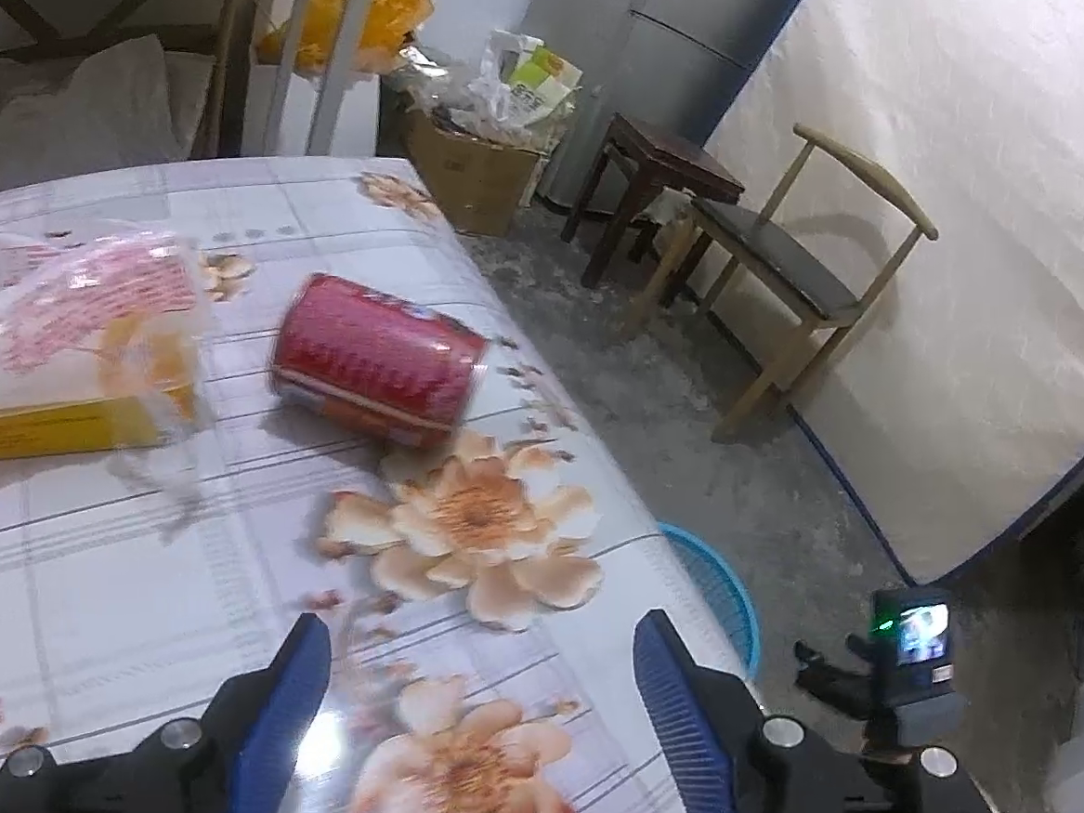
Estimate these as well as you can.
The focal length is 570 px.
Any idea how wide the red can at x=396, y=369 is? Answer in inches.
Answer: Approximately 2.4 inches
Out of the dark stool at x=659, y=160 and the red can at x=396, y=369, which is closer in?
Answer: The red can
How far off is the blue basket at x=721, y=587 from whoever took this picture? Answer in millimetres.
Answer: Approximately 692 millimetres
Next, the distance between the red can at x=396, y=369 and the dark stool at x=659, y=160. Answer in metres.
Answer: Approximately 1.275 metres
